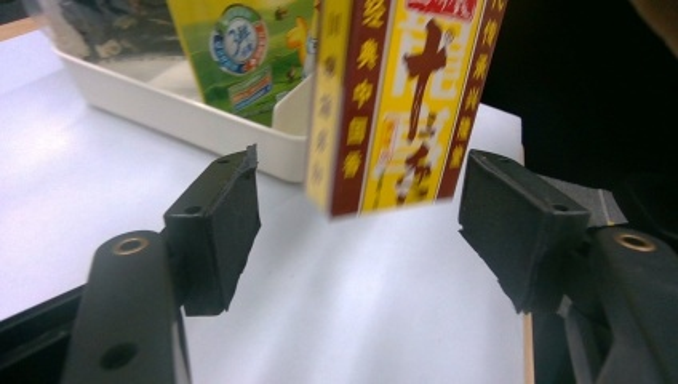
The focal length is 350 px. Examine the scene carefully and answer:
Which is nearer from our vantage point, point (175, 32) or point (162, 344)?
point (162, 344)

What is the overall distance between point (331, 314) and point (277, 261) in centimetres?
4.7

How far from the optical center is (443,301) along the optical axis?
0.706 feet

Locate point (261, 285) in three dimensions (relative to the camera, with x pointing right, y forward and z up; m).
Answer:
(-0.045, 0.203, -0.055)

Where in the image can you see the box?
(400, 103)

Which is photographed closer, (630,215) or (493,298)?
(493,298)

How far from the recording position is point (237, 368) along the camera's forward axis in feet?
0.560

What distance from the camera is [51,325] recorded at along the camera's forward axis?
6.4 centimetres

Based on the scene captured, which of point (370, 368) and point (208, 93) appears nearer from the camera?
point (370, 368)

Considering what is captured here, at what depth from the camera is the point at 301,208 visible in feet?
0.817

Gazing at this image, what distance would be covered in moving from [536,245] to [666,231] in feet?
0.989

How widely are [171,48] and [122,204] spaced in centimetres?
13.4

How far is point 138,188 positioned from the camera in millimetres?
239

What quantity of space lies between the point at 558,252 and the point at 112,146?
295 mm

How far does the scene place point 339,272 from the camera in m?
0.217

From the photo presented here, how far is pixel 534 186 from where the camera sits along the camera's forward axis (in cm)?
6.8

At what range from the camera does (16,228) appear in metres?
0.204

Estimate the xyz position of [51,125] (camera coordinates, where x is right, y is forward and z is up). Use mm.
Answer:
(-224, 268, 52)
